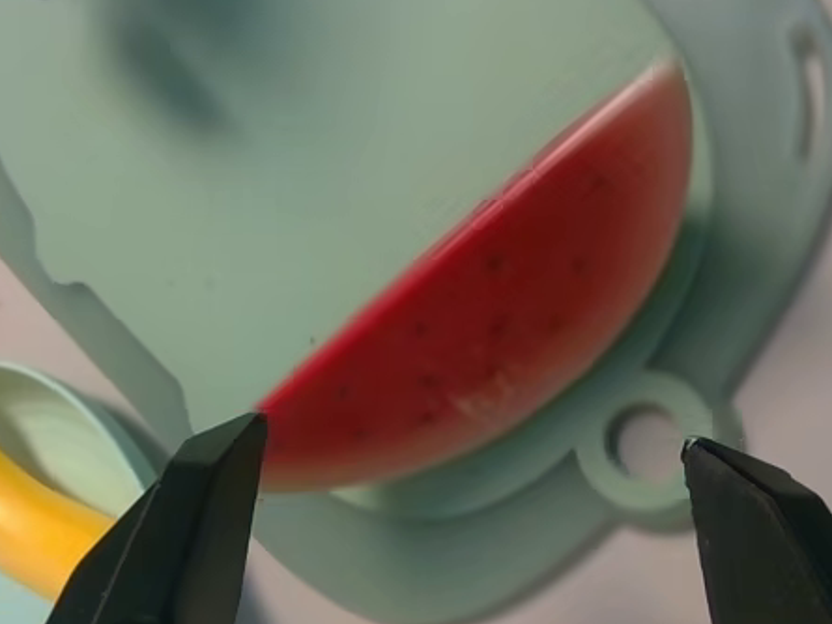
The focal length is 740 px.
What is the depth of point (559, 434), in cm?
19.3
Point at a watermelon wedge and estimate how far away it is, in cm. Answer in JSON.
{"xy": [511, 307], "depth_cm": 15.4}
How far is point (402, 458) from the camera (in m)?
0.187
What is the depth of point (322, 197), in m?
0.231
